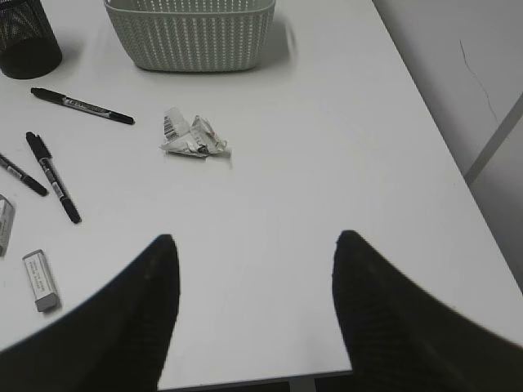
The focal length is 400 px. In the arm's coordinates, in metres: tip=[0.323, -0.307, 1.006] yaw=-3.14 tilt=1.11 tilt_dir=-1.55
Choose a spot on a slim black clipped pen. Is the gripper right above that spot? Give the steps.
Slim black clipped pen: at (6, 163)
Going straight down, the gripper lands: below the image
Offset right in the image ≈ -0.260 m
Offset up in the image ≈ 0.222 m
Image right, in the arm's axes = (cos(yaw), sin(yaw)) = (cos(-3.14), sin(-3.14)) = (-1.000, -0.002)
Image up, in the arm's axes = (-sin(yaw), cos(yaw)) = (0.002, -1.000)
Move = offset right * image right + offset up * image up = -0.260 * (-1.000, -0.002) + 0.222 * (0.002, -1.000) = (0.260, -0.221) m
Goal = tip + move = (0.323, -0.307) + (0.260, -0.221) = (0.583, -0.528) m
Distance to move = sqrt(0.260^2 + (-0.221)^2) = 0.341 m
Lined up (within 0.02 m)? 0.341 >= 0.02, so no
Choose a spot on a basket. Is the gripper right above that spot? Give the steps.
Basket: at (185, 36)
Going straight down, the gripper lands: below the image
Offset right in the image ≈ -0.081 m
Offset up in the image ≈ 0.368 m
Image right, in the arm's axes = (cos(yaw), sin(yaw)) = (cos(-3.14), sin(-3.14)) = (-1.000, -0.002)
Image up, in the arm's axes = (-sin(yaw), cos(yaw)) = (0.002, -1.000)
Move = offset right * image right + offset up * image up = -0.081 * (-1.000, -0.002) + 0.368 * (0.002, -1.000) = (0.082, -0.368) m
Goal = tip + move = (0.323, -0.307) + (0.082, -0.368) = (0.405, -0.675) m
Distance to move = sqrt(0.082^2 + (-0.368)^2) = 0.377 m
Lined up (within 0.02 m)? 0.377 >= 0.02, so no
